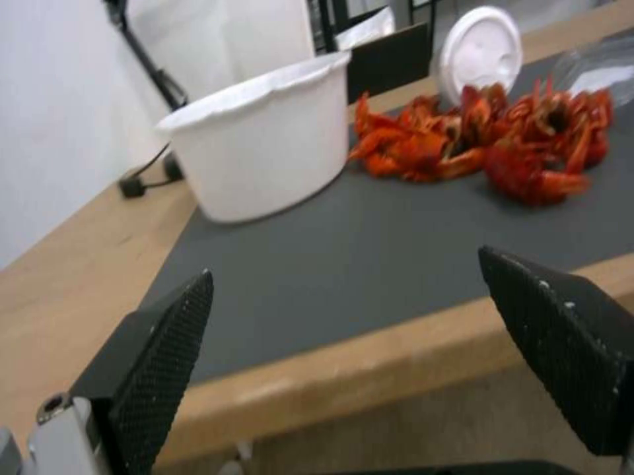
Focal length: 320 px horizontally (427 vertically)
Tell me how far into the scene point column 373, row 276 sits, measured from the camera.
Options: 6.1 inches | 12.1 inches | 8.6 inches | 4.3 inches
8.6 inches
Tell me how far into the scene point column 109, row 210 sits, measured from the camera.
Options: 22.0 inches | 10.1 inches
22.0 inches
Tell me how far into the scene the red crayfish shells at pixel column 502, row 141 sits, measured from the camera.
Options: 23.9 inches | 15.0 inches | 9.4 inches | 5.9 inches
9.4 inches
